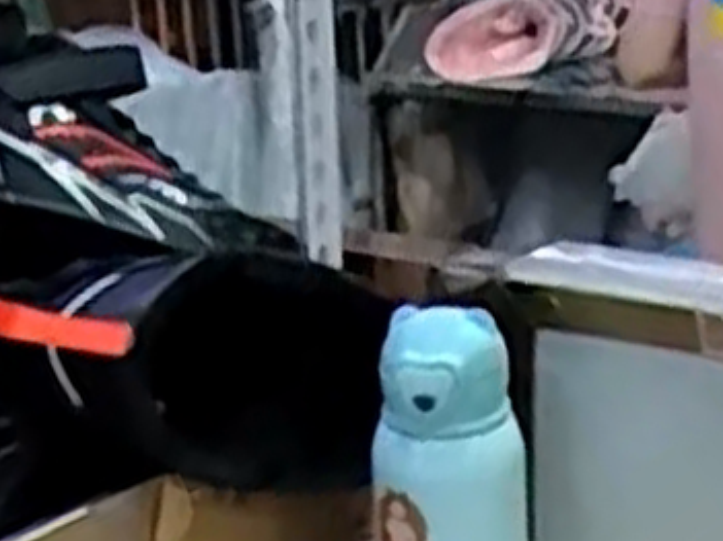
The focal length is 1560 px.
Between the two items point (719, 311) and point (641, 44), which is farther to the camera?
point (641, 44)

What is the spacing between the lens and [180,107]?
260.1 centimetres

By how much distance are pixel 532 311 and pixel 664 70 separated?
2.947 ft

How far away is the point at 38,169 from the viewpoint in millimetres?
793

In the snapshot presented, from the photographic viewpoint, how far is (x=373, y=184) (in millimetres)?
2707

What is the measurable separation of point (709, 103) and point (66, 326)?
1089 mm

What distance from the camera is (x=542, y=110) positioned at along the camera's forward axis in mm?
2377

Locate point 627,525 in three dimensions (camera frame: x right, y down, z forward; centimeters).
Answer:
(14.0, 13.5, 81.3)

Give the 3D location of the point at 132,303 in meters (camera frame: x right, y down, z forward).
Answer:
(-0.104, 0.016, 0.739)

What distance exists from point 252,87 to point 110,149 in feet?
5.957

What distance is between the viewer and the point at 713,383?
30.26 inches

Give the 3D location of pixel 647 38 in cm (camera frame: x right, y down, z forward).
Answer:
(30.2, -24.5, 164.9)

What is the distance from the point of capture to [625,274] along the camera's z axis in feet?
2.644

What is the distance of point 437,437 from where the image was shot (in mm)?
755

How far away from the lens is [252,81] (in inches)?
102.67

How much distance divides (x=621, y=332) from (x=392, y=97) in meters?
1.804

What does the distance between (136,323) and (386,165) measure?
1.906 metres

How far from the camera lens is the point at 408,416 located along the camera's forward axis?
0.761 m

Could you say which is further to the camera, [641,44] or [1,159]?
[641,44]

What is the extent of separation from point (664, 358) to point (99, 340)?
0.277m
